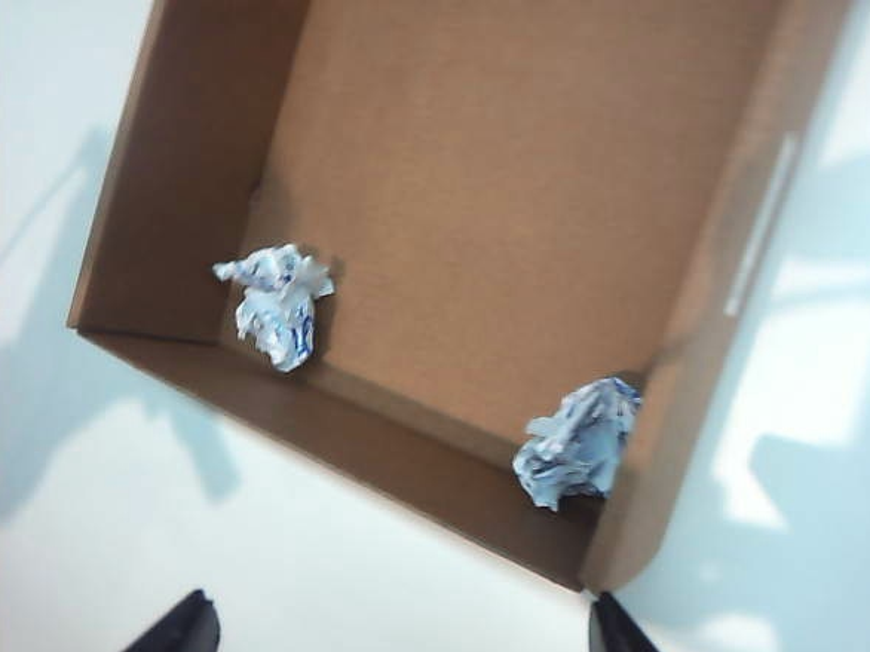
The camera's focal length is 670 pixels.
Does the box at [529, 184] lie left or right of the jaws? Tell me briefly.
Right for the box.
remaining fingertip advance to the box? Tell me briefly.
Roughly 15.7 cm ahead of the tips.
